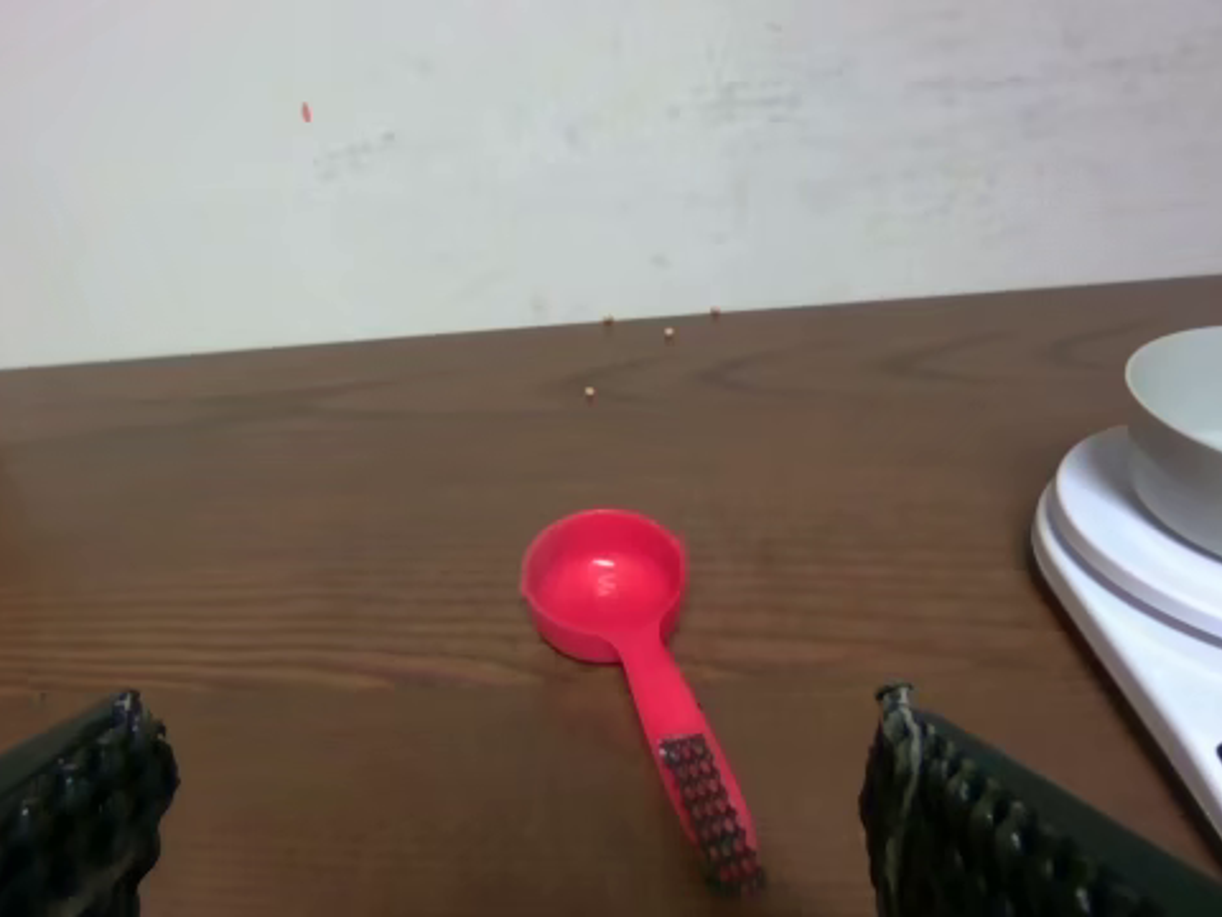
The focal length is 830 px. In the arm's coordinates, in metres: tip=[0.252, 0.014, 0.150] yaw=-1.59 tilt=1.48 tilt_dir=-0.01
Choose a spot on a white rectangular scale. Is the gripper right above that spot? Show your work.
White rectangular scale: pixel (1210, 635)
Going straight down, the gripper lands: below the picture
Offset right in the picture ≈ 0.209 m
Offset up in the picture ≈ 0.135 m
Picture right, in the arm's axes = (cos(yaw), sin(yaw)) = (cos(-1.59), sin(-1.59)) = (-0.019, -1.000)
Picture up, in the arm's axes = (-sin(yaw), cos(yaw)) = (1.000, -0.019)
Move = offset right * picture right + offset up * picture up = 0.209 * (-0.019, -1.000) + 0.135 * (1.000, -0.019) = (0.131, -0.212) m
Goal = tip + move = (0.252, 0.014) + (0.131, -0.212) = (0.383, -0.198) m
Length of the move = sqrt(0.131^2 + (-0.212)^2) = 0.249 m
Lined up (within 0.02 m)? 0.249 >= 0.02, so no
